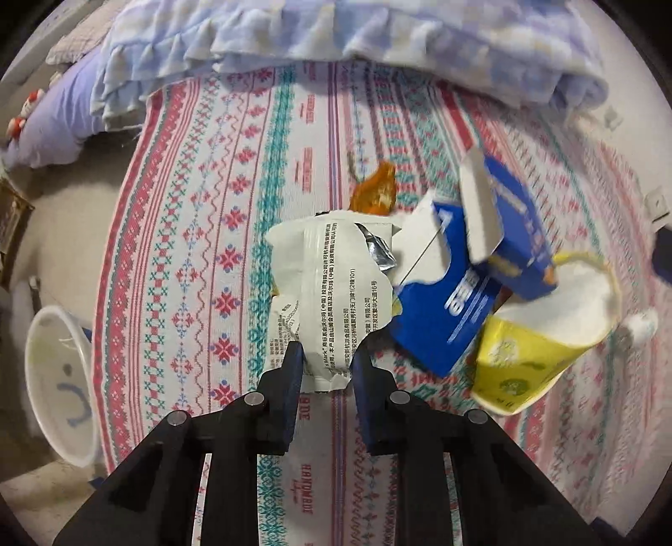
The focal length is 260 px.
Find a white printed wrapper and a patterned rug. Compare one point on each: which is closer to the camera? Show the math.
White printed wrapper: at (323, 260), depth ≈ 12.3 cm
Patterned rug: at (234, 156), depth ≈ 17.8 cm
Compare the depths: 12.3 < 17.8
Closer: white printed wrapper
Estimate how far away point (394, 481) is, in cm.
12.3
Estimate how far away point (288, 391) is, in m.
0.087
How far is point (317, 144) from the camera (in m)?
0.179
